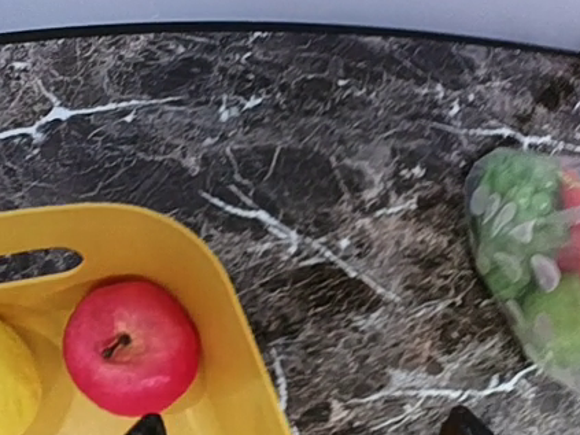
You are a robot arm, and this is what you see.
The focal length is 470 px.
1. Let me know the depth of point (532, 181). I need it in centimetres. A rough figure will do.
33cm.
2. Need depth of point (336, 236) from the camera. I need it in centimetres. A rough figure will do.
36cm.
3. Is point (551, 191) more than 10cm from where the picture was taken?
Yes.
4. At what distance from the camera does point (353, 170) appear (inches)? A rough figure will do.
15in.
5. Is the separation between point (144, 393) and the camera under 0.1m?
No.
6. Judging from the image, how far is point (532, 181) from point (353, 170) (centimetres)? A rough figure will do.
15cm.
